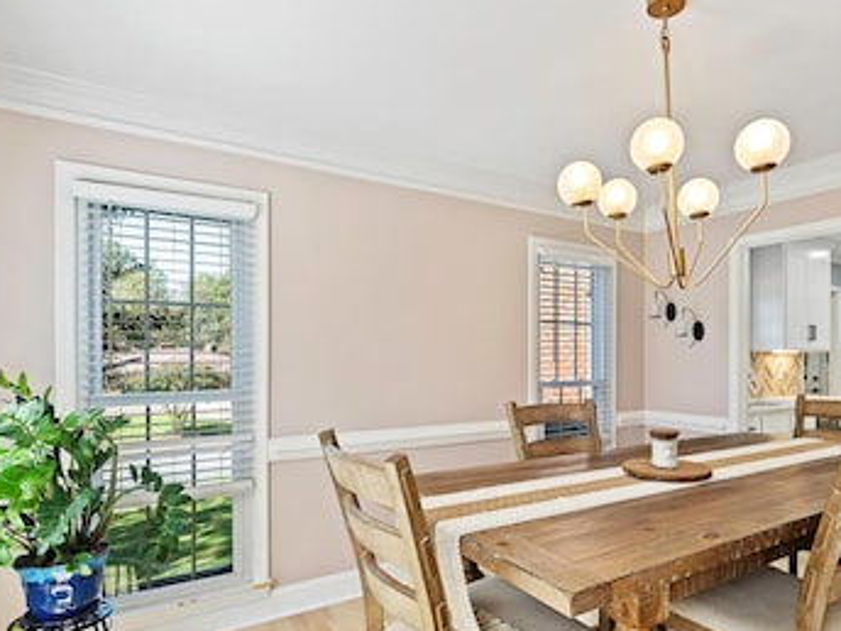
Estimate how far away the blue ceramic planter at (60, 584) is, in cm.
182.9
